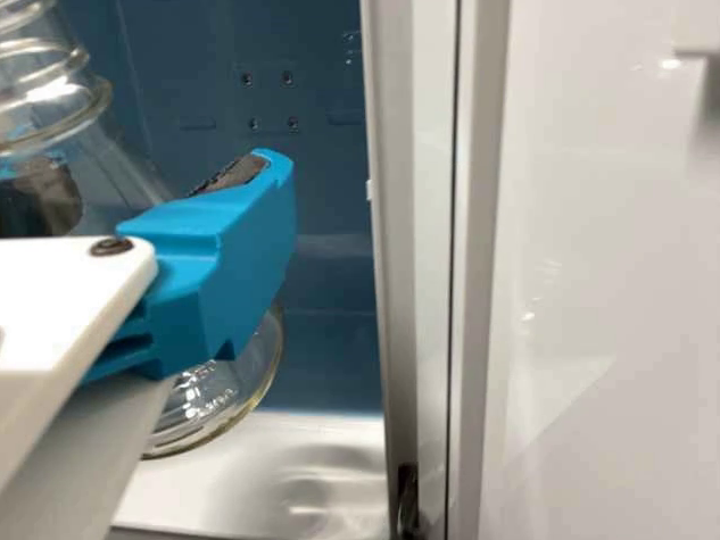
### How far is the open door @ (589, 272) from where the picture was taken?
The open door @ (589, 272) sits about 9.1 centimeters away.

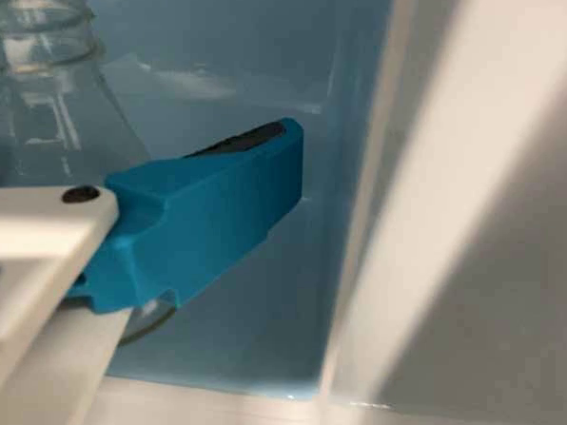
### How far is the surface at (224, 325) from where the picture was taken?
The surface at (224, 325) sits about 18.5 centimeters away.

